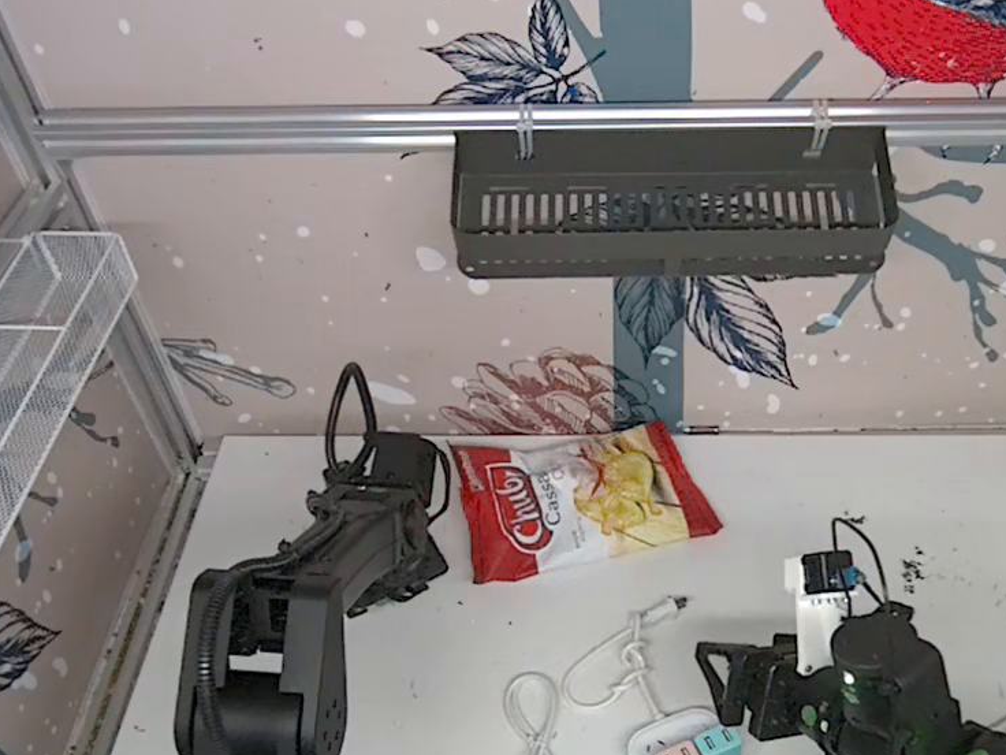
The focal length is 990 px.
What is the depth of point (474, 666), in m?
1.03
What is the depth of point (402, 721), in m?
0.99
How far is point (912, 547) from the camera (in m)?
1.13
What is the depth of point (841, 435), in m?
1.27
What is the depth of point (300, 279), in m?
1.10
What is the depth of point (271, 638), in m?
0.66
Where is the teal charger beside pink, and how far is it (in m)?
(718, 750), 0.886 m
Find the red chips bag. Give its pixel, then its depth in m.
(529, 506), 1.098 m
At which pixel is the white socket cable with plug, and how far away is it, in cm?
(671, 605), 104.6 cm
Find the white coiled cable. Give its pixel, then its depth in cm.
(532, 700), 100.1 cm
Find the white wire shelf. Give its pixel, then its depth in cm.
(44, 316), 92.0 cm
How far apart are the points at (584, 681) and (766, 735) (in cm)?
29.9
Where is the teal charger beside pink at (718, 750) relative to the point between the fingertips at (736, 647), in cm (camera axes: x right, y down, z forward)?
-1.1, 9.6, 3.9
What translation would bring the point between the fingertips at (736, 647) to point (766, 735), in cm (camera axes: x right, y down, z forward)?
1.1, 5.5, -9.4
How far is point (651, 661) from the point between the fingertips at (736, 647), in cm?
19.2
